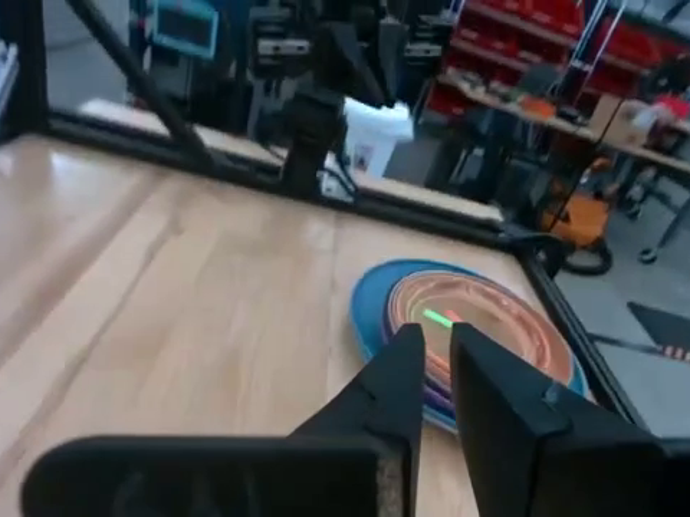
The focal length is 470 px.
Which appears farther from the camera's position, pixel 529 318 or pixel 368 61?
pixel 529 318

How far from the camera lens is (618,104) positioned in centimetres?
281.3

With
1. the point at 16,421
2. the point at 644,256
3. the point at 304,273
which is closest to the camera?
the point at 16,421

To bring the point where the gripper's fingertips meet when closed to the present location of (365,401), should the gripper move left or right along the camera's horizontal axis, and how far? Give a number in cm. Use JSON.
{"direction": "left", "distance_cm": 1.8}

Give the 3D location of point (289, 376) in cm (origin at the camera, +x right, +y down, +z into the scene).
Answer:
(-4.6, 10.2, 40.4)

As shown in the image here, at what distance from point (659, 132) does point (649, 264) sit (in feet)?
3.204

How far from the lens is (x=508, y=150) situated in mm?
2972

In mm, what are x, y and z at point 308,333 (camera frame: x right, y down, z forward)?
(-34, 73, 456)

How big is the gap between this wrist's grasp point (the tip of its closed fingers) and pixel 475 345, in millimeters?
19

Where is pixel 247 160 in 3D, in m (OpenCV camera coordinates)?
(-0.146, -0.150, 0.726)

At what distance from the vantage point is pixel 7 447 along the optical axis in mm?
301

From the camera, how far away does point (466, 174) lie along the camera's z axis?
306.5 cm

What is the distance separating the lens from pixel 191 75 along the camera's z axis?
2.696 m

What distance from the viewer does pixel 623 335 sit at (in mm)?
2354

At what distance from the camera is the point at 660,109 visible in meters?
3.026

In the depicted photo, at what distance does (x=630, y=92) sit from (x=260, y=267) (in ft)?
15.787

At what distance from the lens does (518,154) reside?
2990 mm

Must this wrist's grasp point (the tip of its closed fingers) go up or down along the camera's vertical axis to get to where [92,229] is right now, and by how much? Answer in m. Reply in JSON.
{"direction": "up", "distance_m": 0.050}

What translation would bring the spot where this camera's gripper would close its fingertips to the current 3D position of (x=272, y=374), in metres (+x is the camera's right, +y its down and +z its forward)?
(-0.082, 0.080, 0.295)

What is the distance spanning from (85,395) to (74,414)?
0.055 feet

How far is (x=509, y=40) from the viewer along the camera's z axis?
404.9 cm

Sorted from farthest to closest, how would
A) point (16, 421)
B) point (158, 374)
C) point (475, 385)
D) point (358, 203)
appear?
point (358, 203), point (158, 374), point (16, 421), point (475, 385)

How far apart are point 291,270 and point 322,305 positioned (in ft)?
0.209

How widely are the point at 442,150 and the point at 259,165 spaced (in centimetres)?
267.3

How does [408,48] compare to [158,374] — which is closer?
[158,374]

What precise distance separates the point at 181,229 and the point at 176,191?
0.301 feet

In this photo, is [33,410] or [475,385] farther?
[33,410]
